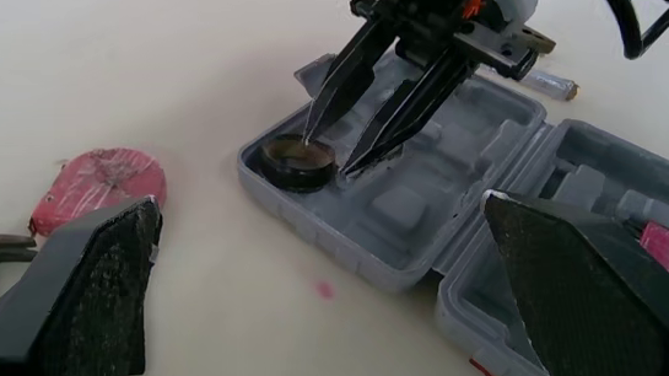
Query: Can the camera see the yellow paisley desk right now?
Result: no
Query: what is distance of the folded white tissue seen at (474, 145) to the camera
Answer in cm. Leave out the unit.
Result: no folded white tissue in this image
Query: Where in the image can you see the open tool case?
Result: (411, 220)
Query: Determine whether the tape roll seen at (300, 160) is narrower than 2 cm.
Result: no
